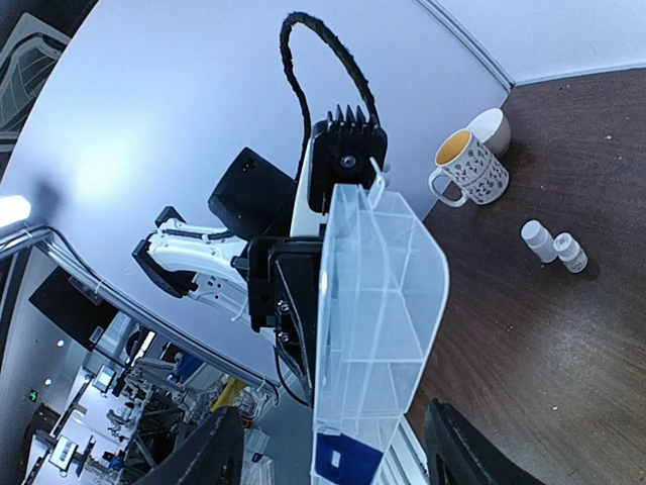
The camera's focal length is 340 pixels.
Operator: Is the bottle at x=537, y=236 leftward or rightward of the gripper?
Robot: Right.
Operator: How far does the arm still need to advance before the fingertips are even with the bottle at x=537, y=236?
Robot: About 0.282 metres.
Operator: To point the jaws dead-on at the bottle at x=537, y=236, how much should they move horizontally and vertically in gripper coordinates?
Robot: Right by 0.259 metres and down by 0.059 metres.
